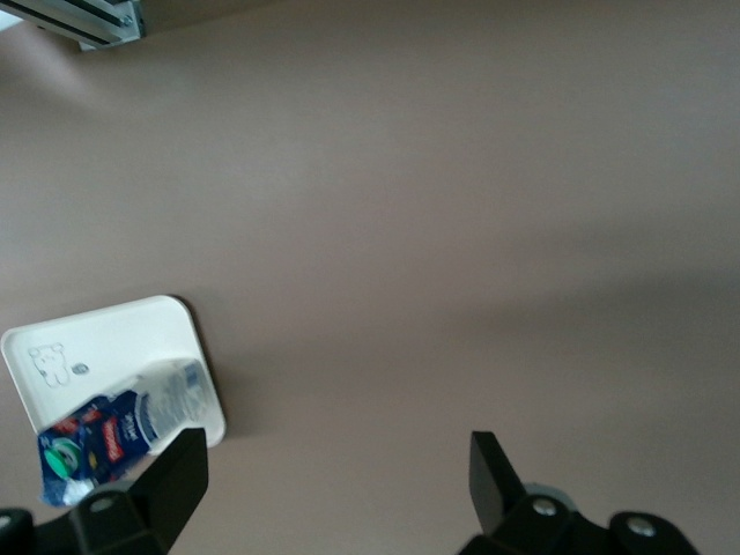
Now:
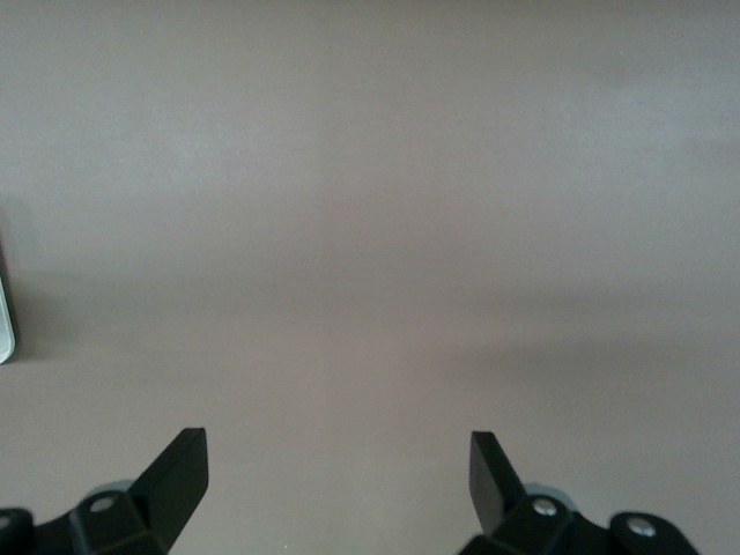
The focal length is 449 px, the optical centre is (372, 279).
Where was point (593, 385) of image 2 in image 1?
out of view
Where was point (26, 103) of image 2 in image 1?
[208, 198]
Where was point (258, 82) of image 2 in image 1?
[430, 133]
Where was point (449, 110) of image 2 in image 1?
[649, 121]
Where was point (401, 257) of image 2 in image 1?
[608, 290]
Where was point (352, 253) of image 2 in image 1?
[551, 294]
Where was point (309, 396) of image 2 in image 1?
[518, 445]
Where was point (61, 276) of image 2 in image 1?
[258, 355]
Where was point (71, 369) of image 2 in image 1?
[277, 440]
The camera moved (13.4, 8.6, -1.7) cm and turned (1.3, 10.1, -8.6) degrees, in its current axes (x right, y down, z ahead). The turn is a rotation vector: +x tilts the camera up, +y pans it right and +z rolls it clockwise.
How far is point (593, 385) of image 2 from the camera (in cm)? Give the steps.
In image 1: out of view, so can't triangulate
Depth by eye ≈ 59.1 cm
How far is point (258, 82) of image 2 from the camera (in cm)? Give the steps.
In image 1: (430, 133)
Lens distortion: small
With the camera's turn undone = (430, 133) rotated by (-1.3, -10.1, 8.6) degrees = (371, 150)
Disparity in x = 371 − 258 = 113 px
Pixels from centre = 371 − 372 = -1 px
Depth = (focal length × move right − pixels from centre × move ahead) / disparity = (449 × 13.4 − (-1) × (-1.7)) / 113 = (6016.6 − 1.7) / 113 = 6014.9 / 113 = 53.2 cm
